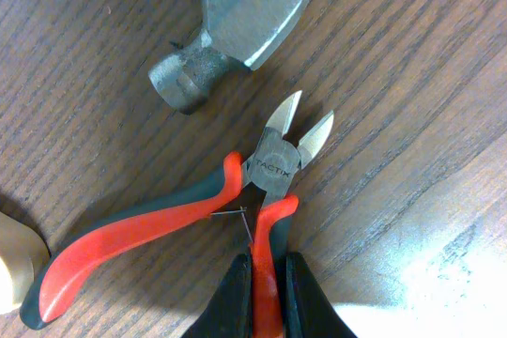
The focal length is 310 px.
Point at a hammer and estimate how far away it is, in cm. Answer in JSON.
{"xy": [247, 26], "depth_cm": 7.5}
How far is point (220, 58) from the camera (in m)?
0.079
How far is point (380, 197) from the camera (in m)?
0.092
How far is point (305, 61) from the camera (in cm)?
8.9
